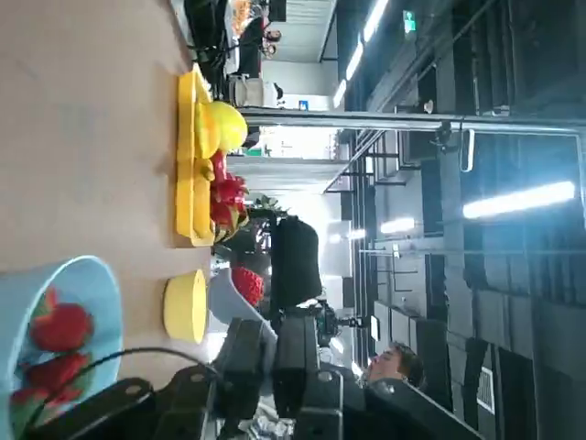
> In this picture, how far from the camera is the point at (449, 291)?
A. 5 feet
B. 15 feet
C. 8 feet
D. 2 feet
B.
> Pick the nearer of the point at (325, 267) and the blue bowl at (64, 303).
A. the blue bowl at (64, 303)
B. the point at (325, 267)
A.
> I'm trying to figure out how much farther back the point at (449, 27) is than the point at (530, 270). Any idea?
A. 2 feet
B. 3 feet
B.
> The point at (284, 115) is how far from the camera?
A. 7 feet
B. 2 feet
C. 3 feet
D. 1 foot
C.
> Is the point at (364, 410) nearer the camera than the point at (393, 325), or is it the reverse?
A. the point at (393, 325)
B. the point at (364, 410)
B.
> what's the real distance the point at (284, 115) to the blue bowl at (64, 303)
A. 11 feet
B. 3 feet
C. 22 feet
D. 6 feet
B.
